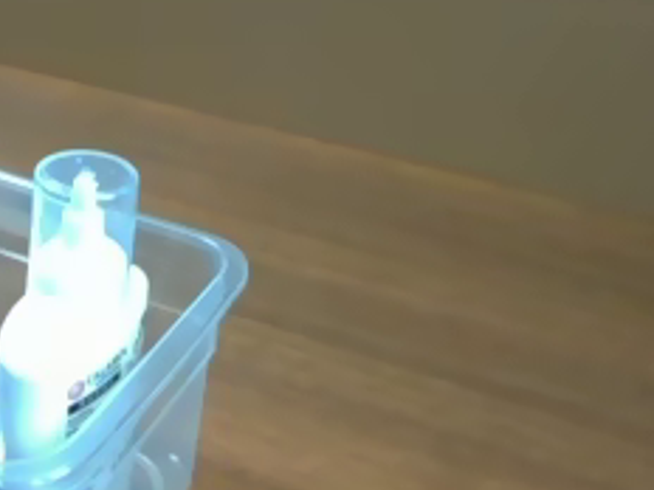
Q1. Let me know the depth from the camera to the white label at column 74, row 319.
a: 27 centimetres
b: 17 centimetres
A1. a

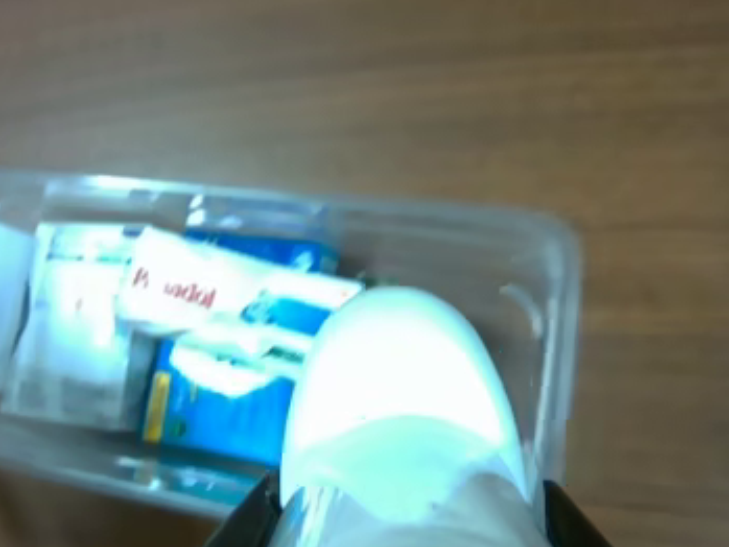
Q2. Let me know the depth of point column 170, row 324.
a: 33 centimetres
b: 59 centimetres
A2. a

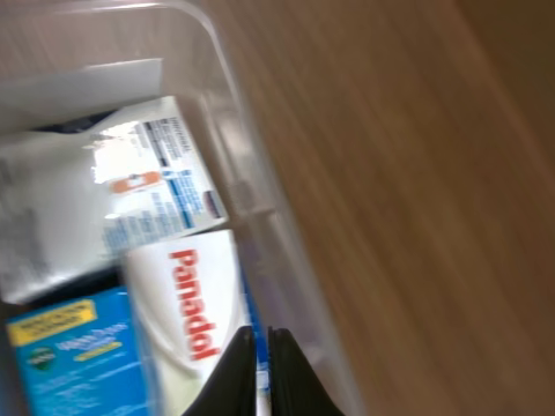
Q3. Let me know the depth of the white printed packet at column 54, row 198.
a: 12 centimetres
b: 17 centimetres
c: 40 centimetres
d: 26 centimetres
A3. b

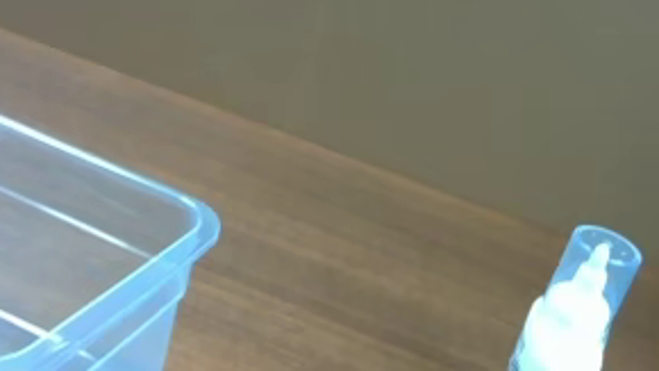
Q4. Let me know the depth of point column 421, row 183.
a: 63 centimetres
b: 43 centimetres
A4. a

